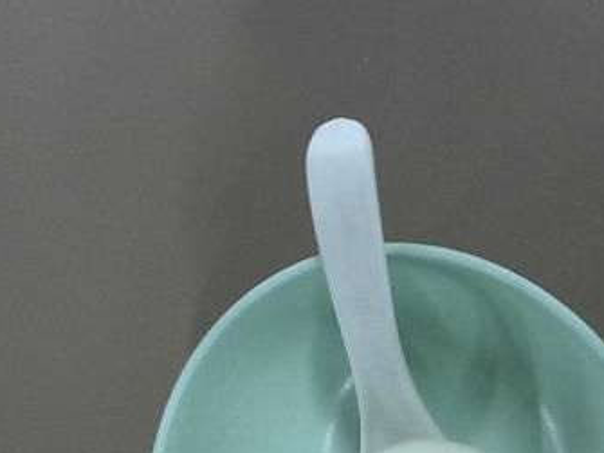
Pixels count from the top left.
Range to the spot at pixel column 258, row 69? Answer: It's about 29.2 cm away.
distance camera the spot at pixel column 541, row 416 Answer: Estimated at 22.8 cm.
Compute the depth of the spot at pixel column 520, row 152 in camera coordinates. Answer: It's 25.5 cm away.
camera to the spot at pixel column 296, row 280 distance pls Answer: Maybe 22.4 cm.
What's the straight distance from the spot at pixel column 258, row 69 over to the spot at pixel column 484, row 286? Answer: approx 12.4 cm
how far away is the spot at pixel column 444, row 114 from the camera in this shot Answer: I'd say 26.5 cm.
